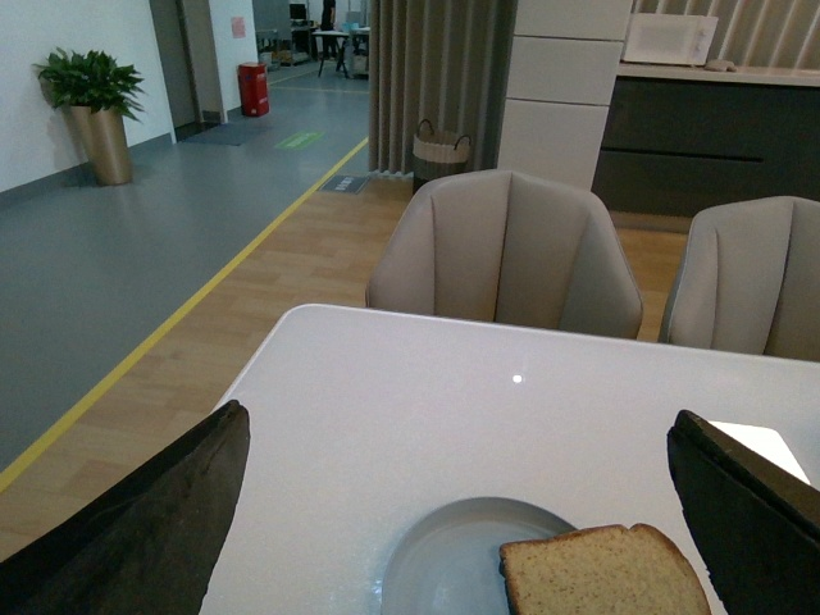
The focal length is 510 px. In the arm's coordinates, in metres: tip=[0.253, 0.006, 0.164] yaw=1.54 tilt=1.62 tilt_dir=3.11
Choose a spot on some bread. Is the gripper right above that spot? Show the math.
Bread: at (602, 578)
Going straight down, the gripper lands: below the picture
Error right in the picture ≈ 0.151 m
Error up in the picture ≈ 0.175 m
Picture right, in the arm's axes = (cos(yaw), sin(yaw)) = (cos(1.54), sin(1.54)) = (0.031, 1.000)
Picture up, in the arm's axes = (-sin(yaw), cos(yaw)) = (-1.000, 0.031)
Move = error right × picture right + error up × picture up = 0.151 × (0.031, 1.000) + 0.175 × (-1.000, 0.031) = (-0.170, 0.156) m
Target = tip + move = (0.253, 0.006) + (-0.170, 0.156) = (0.083, 0.162) m
Length of the move = √((-0.170)² + 0.156²) = 0.231 m
Lined up (within 0.02 m)? 0.231 ≥ 0.02, so no
